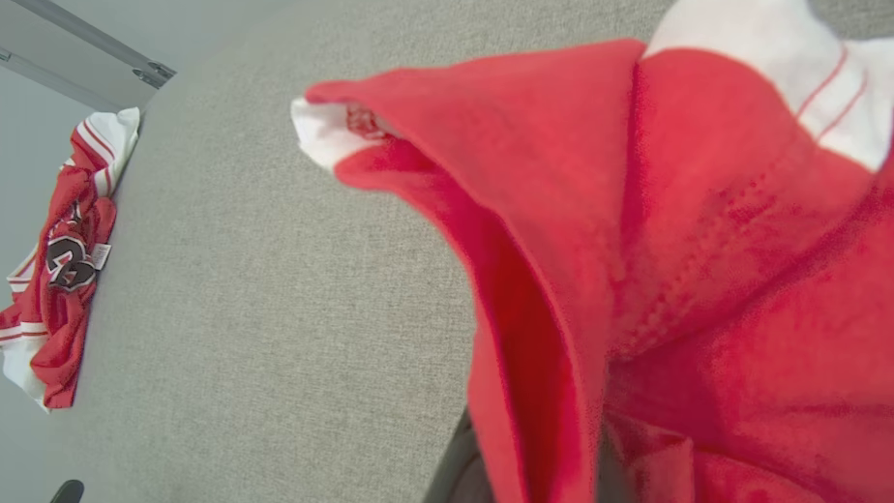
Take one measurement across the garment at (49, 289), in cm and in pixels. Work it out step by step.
Physical size ≈ 27.7 cm
Edges: (25, 390), (92, 114)
Size in pixels = √((92 − 25)² + (390 − 114)²) = 284 px
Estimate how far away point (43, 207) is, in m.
0.742
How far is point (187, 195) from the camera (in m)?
0.359
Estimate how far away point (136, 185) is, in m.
0.431
